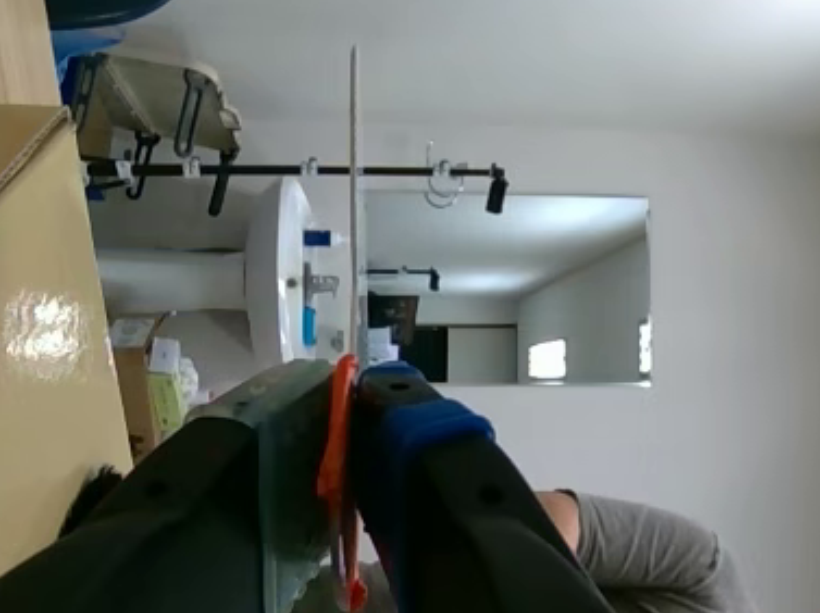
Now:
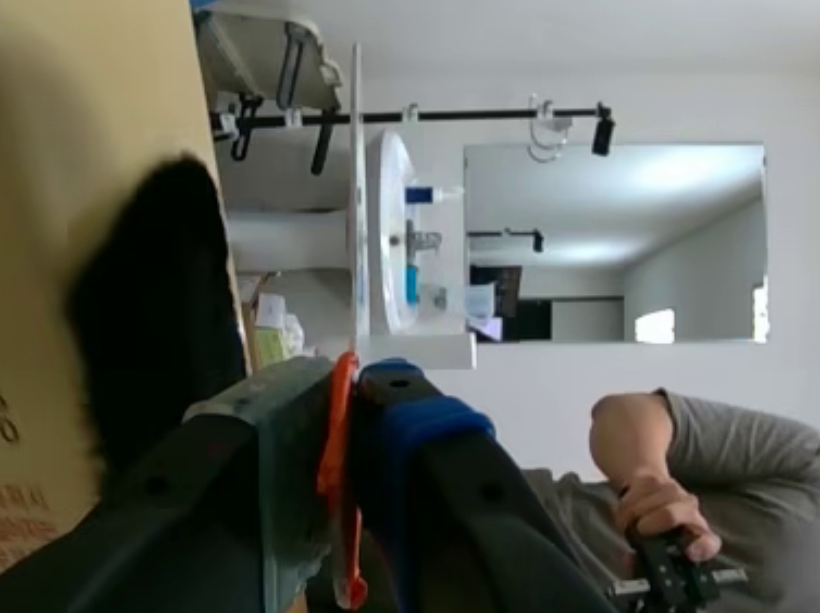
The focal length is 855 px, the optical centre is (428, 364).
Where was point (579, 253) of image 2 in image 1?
[475, 282]
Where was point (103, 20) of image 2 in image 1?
[34, 416]
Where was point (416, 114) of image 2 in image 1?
[315, 167]
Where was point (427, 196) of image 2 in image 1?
[325, 239]
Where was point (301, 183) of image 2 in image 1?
[198, 222]
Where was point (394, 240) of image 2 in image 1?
[292, 282]
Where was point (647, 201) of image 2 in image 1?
[540, 238]
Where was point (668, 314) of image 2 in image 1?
[560, 344]
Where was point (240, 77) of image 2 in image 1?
[136, 116]
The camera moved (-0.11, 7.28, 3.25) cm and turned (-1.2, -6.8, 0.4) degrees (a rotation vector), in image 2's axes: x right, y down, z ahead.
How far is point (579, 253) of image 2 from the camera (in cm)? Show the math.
In image 1: (475, 282)
Lens distortion: small
Without the rotation = (475, 282) rotated by (1.2, 6.8, -0.4) degrees = (578, 262)
Parallax in y = 262 - 253 = 9 px, too small to triangulate
Depth ≈ 317.2 cm
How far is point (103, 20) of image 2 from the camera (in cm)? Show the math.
In image 1: (34, 416)
Lens distortion: small
Without the rotation = (34, 416) rotated by (1.2, 6.8, -0.4) degrees = (152, 398)
Parallax in y = 398 - 20 = 378 px
Pixels from centre = 398 - 364 = 34 px
Depth = (focal length × move down - pixels from centre × move ahead) / parallax = (855 × 7.28 - 34 × 3.25) / 378 = (6224.4 - 110.5) / 378 = 6113.9 / 378 = 16.2 cm
